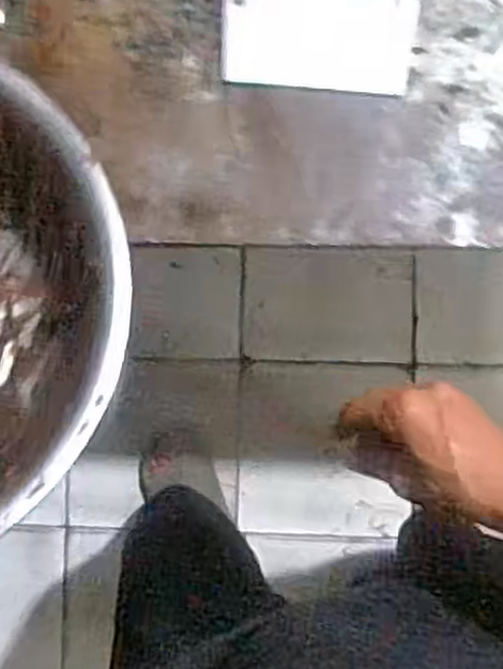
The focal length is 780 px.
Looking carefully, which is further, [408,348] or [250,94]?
[408,348]

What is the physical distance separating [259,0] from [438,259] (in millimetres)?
804

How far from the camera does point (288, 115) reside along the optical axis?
0.654 metres

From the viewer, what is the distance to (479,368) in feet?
4.501

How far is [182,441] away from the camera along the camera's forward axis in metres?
1.387

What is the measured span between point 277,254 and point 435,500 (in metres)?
0.922

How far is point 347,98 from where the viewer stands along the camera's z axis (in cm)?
65.2

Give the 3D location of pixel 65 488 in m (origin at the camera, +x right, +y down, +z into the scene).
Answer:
(-0.328, 0.271, 1.354)

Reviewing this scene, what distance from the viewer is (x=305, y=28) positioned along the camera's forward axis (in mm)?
649

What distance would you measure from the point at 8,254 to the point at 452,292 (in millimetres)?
952

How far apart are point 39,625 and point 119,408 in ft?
1.338

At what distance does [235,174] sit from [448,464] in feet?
0.994

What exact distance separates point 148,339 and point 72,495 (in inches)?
12.03

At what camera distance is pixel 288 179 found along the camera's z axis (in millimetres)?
657

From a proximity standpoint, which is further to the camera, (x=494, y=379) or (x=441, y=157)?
(x=494, y=379)

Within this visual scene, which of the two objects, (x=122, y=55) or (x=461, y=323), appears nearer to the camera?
(x=122, y=55)

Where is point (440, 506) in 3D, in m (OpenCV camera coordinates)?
(0.113, 0.104, 0.486)

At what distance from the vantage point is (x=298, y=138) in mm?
656

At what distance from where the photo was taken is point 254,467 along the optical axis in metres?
1.400

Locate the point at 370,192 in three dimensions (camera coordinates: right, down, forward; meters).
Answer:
(0.097, -0.118, 0.653)

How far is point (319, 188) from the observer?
65.7cm
